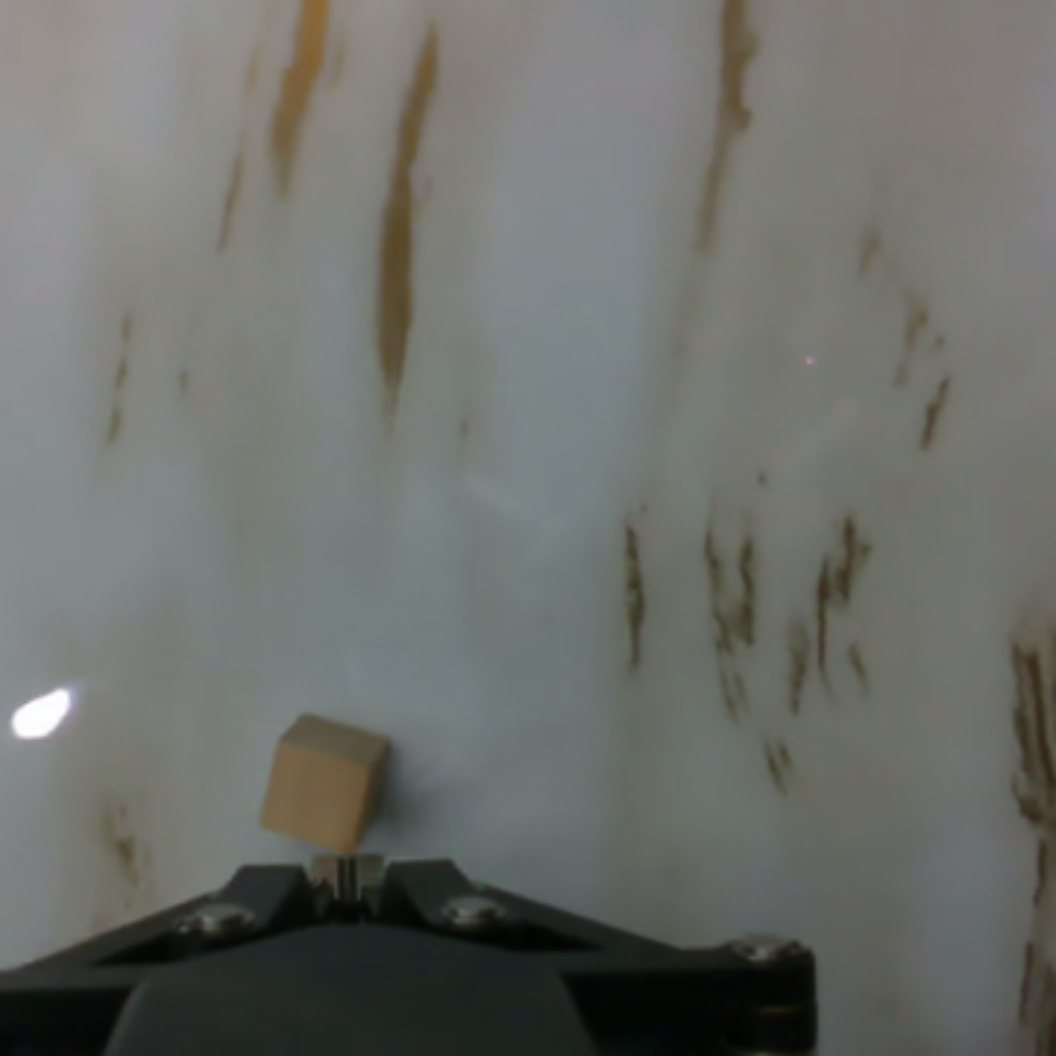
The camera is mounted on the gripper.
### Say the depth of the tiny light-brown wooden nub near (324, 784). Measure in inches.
Approximately 10.2 in.

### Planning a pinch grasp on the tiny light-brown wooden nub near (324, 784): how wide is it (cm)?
I'd say 2.2 cm.

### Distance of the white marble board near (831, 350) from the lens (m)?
0.247 m or so.

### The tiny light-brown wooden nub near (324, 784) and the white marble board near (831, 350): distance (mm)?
Roughly 127 mm.

